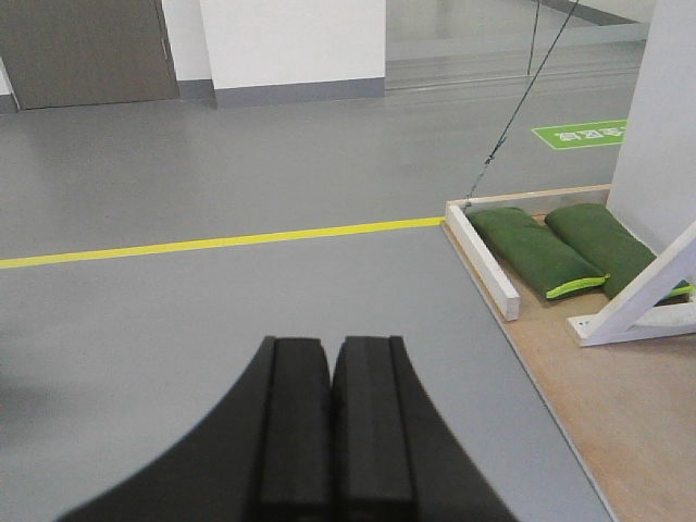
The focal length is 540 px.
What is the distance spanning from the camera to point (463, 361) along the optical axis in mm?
1309

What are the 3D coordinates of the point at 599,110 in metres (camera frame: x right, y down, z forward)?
(1.325, -0.633, 2.692)

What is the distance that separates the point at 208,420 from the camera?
10.9cm

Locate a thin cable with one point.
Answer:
[522,100]

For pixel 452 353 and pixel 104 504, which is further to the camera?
pixel 452 353

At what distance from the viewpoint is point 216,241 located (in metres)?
1.833

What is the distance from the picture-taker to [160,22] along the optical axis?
2.968 meters

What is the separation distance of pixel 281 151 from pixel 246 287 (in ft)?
3.334

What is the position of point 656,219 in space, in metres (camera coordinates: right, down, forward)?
(0.940, -0.053, 1.574)

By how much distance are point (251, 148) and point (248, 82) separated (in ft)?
2.073

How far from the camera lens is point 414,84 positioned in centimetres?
319.7

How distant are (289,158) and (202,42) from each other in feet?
3.710

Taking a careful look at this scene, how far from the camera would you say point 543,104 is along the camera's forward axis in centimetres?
281.2

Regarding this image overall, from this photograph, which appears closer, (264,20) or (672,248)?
(672,248)

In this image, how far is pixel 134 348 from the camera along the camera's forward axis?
4.626 feet

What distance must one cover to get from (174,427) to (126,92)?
2478 millimetres

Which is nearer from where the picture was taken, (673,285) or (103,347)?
(673,285)

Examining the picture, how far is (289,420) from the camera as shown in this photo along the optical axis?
0.106m
